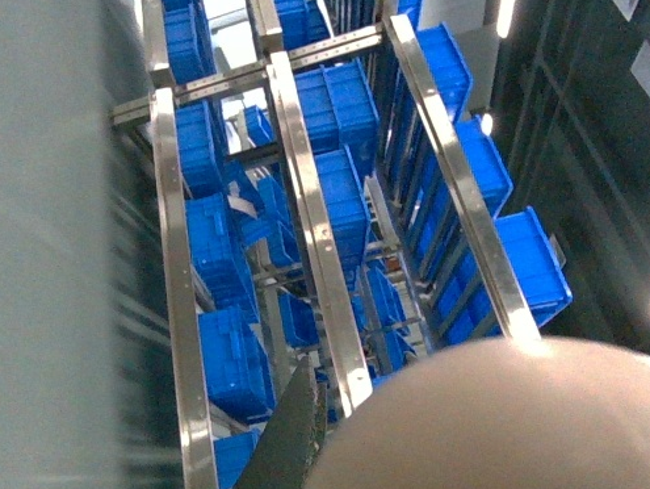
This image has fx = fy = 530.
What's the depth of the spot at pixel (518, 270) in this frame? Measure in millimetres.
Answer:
It's roughly 1813 mm from the lens.
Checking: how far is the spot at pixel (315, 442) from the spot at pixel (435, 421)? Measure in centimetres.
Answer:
~2.5 cm
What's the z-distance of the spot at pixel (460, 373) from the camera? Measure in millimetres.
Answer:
Around 74 mm.
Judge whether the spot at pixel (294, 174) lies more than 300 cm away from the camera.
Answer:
No.
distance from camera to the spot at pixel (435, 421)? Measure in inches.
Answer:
Around 2.7 in.
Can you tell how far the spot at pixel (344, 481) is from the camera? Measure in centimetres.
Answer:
6.8 cm.
